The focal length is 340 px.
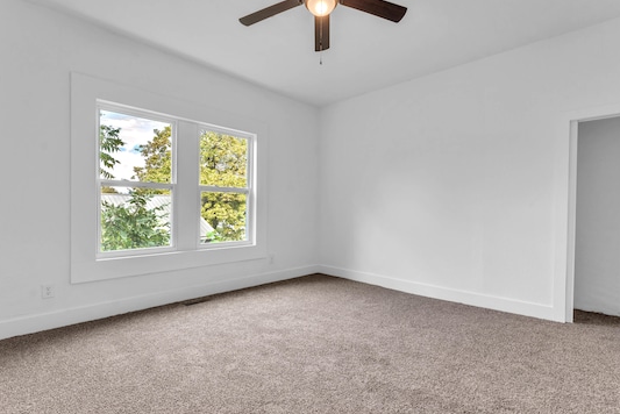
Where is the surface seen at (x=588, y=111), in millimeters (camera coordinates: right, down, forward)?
(2494, -859, 3068)

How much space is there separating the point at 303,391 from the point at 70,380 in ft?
4.62

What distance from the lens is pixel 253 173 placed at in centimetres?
463

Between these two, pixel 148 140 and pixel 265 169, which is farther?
pixel 265 169

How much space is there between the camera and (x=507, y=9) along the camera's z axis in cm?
281

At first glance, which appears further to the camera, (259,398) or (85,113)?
(85,113)

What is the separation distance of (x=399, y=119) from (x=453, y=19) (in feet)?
5.22

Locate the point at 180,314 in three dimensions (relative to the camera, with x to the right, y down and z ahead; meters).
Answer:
(-1.26, 1.05, 3.29)

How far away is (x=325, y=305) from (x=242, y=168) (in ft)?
6.92

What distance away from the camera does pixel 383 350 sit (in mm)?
2518

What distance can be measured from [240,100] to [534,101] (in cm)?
329

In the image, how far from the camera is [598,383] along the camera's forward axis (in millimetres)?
2066

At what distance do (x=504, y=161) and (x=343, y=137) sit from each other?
2250 millimetres

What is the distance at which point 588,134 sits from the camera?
11.6 ft

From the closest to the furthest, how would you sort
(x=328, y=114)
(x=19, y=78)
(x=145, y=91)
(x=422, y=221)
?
(x=19, y=78) → (x=145, y=91) → (x=422, y=221) → (x=328, y=114)

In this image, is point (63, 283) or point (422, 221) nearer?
point (63, 283)

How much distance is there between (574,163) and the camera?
3171 mm

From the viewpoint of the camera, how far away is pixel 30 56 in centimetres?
278

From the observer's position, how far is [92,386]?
6.44 ft

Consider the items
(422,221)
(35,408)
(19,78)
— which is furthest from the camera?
(422,221)

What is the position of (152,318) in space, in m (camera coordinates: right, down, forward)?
(-1.48, 1.05, 3.18)

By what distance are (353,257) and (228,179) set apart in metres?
2.09

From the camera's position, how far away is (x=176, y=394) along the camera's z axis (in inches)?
74.5
